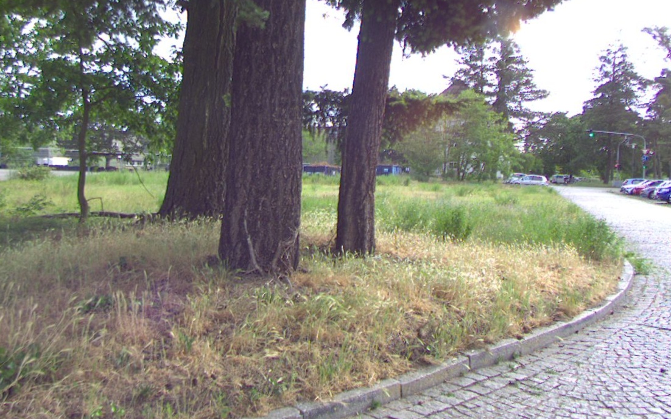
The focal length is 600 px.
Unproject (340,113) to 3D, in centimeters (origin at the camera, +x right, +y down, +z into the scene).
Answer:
(4, -125, 817)

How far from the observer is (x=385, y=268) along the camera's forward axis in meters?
6.57

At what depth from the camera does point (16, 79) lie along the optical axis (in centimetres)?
944

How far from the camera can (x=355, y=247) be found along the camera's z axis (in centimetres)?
747

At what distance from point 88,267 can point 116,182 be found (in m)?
24.9

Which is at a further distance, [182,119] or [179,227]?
[182,119]

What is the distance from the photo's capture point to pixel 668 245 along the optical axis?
15.0 metres

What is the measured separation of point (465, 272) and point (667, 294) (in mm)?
3646

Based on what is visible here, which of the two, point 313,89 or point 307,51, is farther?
point 313,89

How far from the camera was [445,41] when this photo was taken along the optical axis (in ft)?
23.9

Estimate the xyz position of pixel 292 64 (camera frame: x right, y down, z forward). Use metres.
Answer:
(-0.39, -1.26, 5.40)

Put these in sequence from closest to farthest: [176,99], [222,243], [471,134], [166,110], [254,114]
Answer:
[254,114]
[222,243]
[176,99]
[166,110]
[471,134]

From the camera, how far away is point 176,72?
30.7 ft

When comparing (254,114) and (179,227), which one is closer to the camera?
(254,114)

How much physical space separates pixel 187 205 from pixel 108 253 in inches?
82.0

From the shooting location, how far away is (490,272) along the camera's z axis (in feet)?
25.2

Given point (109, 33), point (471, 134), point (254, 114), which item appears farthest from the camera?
point (471, 134)

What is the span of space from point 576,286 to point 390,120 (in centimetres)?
308

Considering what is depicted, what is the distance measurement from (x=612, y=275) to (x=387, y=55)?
4605 mm

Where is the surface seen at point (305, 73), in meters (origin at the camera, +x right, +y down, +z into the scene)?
(-0.28, -1.23, 5.65)

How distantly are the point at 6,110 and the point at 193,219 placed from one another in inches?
151

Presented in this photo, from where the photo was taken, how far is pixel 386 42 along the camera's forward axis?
720cm

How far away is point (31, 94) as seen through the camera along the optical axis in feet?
35.3
